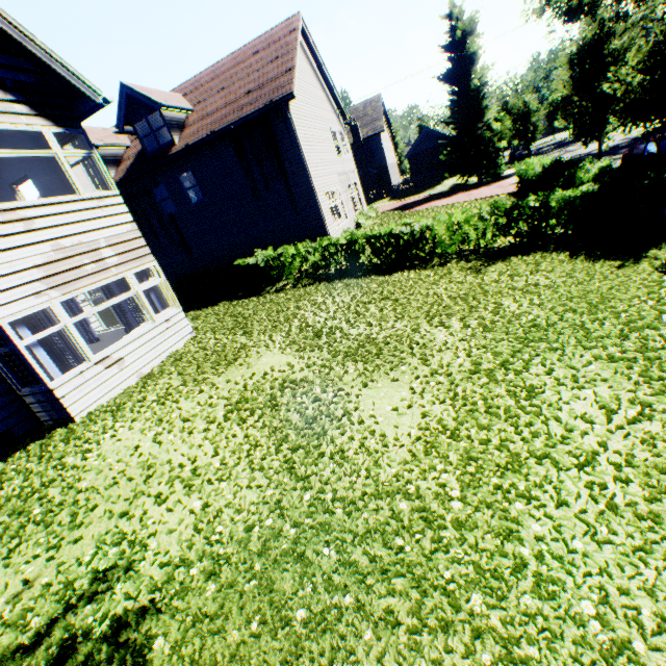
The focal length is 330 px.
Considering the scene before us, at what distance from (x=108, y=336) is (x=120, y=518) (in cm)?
978

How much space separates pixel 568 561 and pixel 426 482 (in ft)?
4.81

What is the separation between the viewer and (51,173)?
9758 mm

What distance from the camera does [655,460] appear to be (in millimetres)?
3637

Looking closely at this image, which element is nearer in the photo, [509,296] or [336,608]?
[336,608]

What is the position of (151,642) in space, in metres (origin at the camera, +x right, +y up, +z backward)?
(-1.65, -2.81, -3.02)

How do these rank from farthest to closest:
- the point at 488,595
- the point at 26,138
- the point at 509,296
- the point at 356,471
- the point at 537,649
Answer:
the point at 26,138 → the point at 509,296 → the point at 356,471 → the point at 488,595 → the point at 537,649

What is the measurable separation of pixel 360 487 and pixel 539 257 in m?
9.46

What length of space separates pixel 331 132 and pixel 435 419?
67.3 feet

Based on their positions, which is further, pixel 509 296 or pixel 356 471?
pixel 509 296

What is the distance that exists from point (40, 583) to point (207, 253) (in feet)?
58.3

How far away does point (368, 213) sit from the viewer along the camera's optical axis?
24.5 meters

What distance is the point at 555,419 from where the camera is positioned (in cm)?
448

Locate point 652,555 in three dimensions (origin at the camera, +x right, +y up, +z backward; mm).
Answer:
(2757, -1914, -2869)

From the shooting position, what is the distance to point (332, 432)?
5184 millimetres

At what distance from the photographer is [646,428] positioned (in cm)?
410

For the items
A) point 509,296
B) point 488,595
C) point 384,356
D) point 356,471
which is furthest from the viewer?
point 509,296

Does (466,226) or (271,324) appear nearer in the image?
(271,324)

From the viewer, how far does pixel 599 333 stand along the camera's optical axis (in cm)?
598

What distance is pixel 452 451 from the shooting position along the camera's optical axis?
439 centimetres

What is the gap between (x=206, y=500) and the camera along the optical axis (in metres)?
4.52

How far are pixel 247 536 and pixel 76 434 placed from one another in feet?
16.3

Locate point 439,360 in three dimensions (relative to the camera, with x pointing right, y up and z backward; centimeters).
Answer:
(199, -52, -623)
